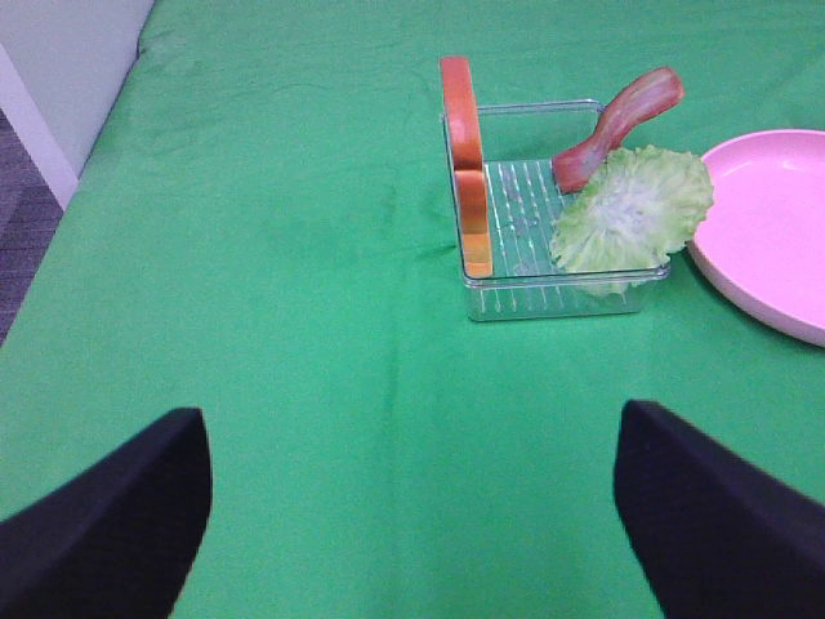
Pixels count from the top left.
Q1. Quick one: is the bread at (467, 160) leftward of the tool tip? Write 1 for yes and 0 for no.
A1. 0

Q2. distance from camera to the bread at (467, 160)? Roughly is fine. Answer in a sentence.
A2. In this image, the depth of the bread at (467, 160) is roughly 0.38 m.

